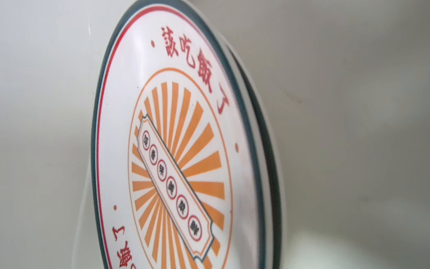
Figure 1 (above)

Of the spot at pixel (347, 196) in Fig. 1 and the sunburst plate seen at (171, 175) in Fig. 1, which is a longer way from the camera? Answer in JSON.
{"result": "sunburst plate seen at (171, 175) in Fig. 1"}
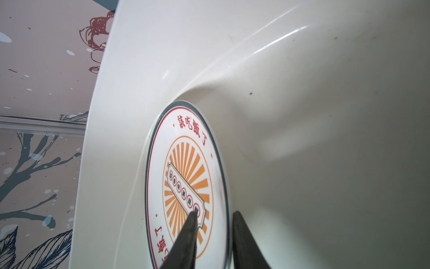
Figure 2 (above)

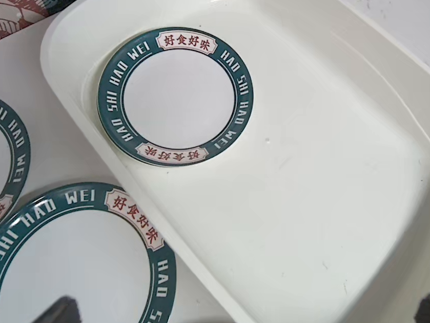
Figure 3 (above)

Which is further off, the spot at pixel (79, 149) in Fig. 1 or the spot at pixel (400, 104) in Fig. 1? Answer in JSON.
{"result": "spot at pixel (79, 149) in Fig. 1"}
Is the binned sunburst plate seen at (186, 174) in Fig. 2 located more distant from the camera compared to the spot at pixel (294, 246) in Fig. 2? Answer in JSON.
{"result": true}
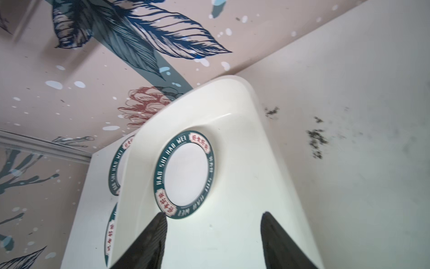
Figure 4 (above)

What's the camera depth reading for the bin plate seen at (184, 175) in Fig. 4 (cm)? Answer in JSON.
{"result_cm": 34.9}
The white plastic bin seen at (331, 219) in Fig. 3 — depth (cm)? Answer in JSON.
{"result_cm": 39.2}
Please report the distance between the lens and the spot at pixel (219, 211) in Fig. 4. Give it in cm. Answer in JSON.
{"result_cm": 28.9}
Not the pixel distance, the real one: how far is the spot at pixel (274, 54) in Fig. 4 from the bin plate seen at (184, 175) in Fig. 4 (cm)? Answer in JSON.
{"result_cm": 33.1}
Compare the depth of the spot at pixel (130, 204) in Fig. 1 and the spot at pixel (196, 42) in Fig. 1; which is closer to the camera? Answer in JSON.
{"result": "spot at pixel (196, 42) in Fig. 1"}
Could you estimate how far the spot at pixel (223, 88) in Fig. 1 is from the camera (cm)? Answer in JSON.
{"result_cm": 10.7}
